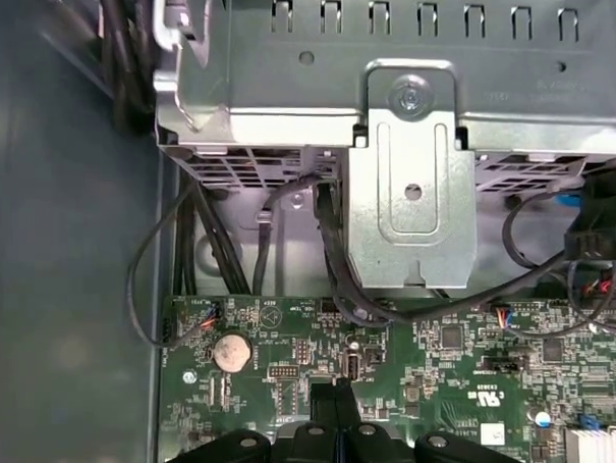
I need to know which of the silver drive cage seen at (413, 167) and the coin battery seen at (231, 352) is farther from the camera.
the coin battery
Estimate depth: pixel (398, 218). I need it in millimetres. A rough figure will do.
about 150 mm
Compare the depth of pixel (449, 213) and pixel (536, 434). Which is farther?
pixel (536, 434)
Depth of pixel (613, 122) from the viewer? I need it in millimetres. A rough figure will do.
about 156 mm
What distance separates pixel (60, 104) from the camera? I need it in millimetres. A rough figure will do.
about 134 mm
